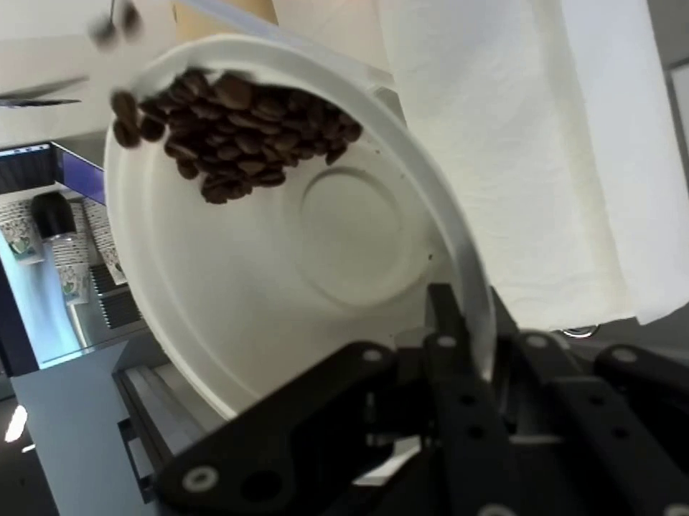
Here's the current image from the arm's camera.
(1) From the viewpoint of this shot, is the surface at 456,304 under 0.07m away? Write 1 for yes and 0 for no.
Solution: 0
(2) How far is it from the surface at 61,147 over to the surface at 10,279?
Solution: approximately 771mm
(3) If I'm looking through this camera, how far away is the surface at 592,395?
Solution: approximately 97mm
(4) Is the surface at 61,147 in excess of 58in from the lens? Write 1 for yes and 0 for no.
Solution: 0
